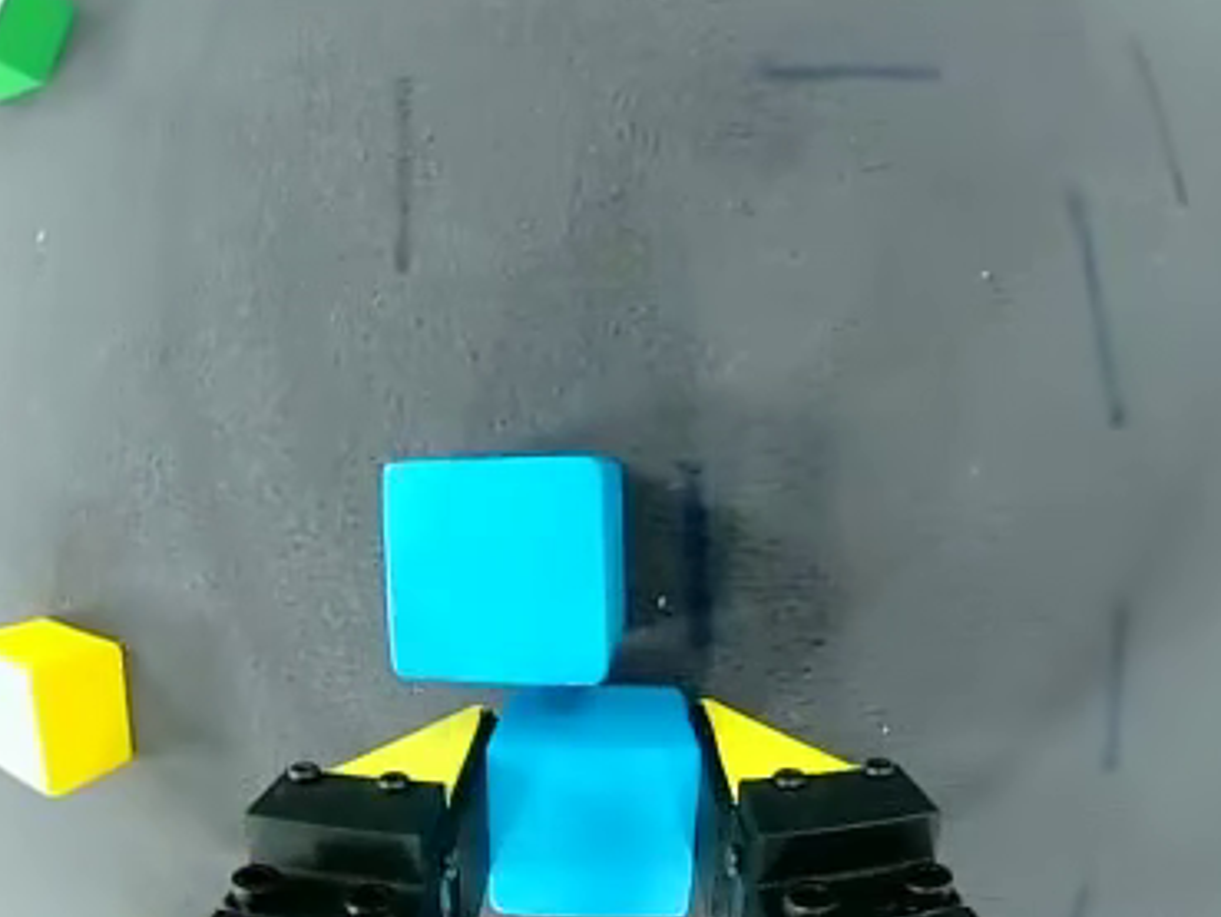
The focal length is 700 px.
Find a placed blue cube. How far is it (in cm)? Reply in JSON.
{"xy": [504, 567], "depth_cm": 8.8}
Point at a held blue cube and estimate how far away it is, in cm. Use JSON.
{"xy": [593, 809], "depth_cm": 8.5}
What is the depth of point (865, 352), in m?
0.112
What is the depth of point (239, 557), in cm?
12.3
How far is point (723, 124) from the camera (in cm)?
11.4
